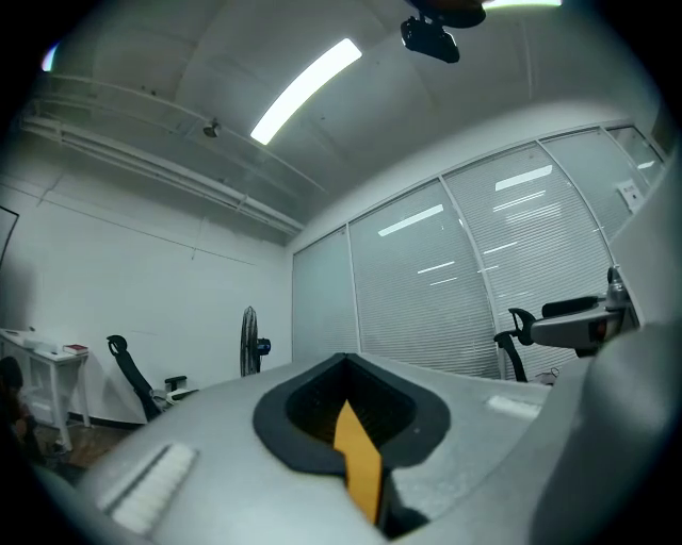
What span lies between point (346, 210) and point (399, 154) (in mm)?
866

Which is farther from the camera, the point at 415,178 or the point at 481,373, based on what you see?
the point at 415,178

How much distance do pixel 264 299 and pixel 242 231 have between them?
3.387 feet

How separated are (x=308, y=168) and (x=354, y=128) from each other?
870 millimetres

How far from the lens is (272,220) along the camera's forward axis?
80.19 inches

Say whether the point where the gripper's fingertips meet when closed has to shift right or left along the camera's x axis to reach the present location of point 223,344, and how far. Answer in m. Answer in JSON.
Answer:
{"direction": "left", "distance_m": 1.344}

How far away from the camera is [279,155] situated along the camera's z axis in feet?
6.151

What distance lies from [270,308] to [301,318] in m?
0.470

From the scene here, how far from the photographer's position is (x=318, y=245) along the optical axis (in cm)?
200.6

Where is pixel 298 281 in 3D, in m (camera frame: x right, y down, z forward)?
(-0.598, 0.100, 2.096)

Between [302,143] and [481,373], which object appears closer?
[481,373]

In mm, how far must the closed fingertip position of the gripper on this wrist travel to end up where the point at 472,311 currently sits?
1157

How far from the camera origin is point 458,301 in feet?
3.120

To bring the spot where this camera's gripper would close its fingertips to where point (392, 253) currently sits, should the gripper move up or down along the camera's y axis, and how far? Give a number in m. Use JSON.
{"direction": "up", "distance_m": 0.229}

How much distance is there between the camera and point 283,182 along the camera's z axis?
2.108 meters

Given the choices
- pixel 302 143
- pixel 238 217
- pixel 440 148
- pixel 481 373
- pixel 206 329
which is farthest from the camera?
pixel 238 217

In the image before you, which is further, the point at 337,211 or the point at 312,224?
the point at 312,224

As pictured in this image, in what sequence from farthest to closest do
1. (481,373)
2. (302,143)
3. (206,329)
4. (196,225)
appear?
(302,143), (196,225), (206,329), (481,373)

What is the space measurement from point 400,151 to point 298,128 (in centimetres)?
122.9

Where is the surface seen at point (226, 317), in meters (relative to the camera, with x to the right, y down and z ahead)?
(-1.347, 0.503, 1.576)

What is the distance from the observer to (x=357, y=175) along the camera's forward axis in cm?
180.7

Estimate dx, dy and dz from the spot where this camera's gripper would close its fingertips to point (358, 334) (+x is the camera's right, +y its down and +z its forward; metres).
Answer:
(0.124, 0.488, 1.264)

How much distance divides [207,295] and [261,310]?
68.1cm

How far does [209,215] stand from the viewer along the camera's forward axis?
1.694m

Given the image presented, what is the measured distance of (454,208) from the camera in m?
1.066

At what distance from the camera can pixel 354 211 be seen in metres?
1.712

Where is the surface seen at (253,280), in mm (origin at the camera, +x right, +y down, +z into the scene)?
(-1196, 85, 1957)
